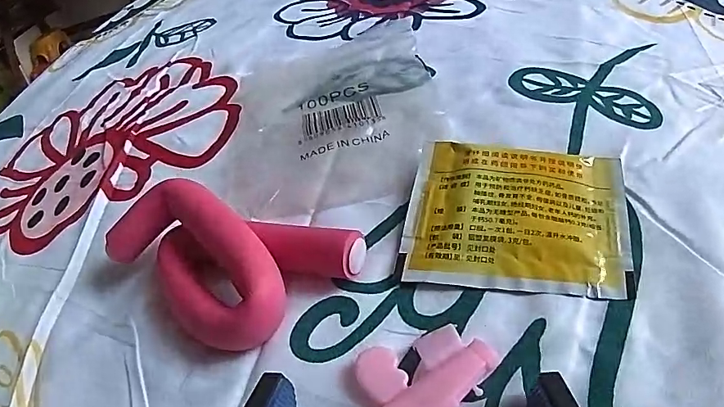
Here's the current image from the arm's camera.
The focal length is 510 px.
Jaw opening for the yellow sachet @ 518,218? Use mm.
About 74 mm across.

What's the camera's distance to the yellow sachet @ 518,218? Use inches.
6.2 in or so.

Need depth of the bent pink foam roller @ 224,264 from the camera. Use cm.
The bent pink foam roller @ 224,264 sits about 14.3 cm away.

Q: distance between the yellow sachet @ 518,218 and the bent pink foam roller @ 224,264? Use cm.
approx 9.2 cm

